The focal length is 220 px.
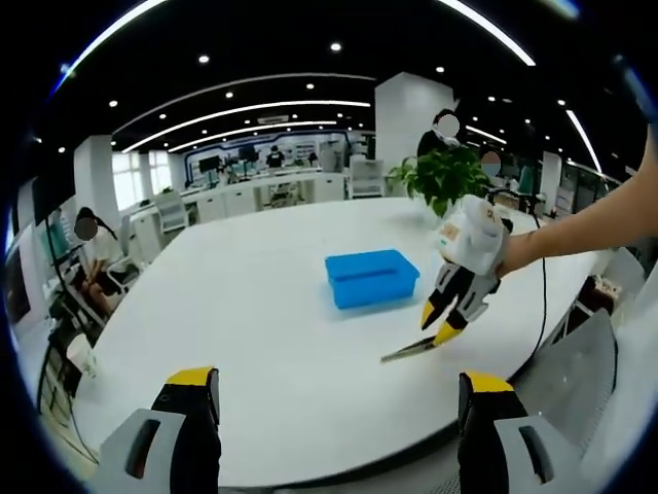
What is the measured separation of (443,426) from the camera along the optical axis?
188 mm

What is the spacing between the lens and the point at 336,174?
269.5 cm

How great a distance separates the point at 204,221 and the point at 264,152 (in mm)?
3384

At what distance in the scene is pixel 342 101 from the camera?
150.84 inches

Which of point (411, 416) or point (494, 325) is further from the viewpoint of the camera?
point (494, 325)

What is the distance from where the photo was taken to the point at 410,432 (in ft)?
0.62

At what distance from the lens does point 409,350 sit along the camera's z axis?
0.30m

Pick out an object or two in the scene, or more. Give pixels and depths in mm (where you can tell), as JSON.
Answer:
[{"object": "blue container", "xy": [372, 279]}, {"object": "tweezers", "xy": [411, 351], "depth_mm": 301}]

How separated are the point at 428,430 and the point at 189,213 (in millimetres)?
3150

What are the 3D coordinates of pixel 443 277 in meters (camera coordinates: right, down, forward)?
(0.143, 0.013, 0.282)

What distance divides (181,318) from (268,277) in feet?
0.76

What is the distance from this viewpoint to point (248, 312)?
0.39 metres

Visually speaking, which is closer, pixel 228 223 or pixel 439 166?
pixel 439 166

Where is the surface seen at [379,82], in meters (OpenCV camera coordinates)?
(0.689, -3.372, 2.842)

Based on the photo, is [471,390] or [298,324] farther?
[298,324]

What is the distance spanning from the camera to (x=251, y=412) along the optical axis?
0.21 meters

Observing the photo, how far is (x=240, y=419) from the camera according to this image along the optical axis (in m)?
0.20

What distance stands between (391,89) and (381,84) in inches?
13.18
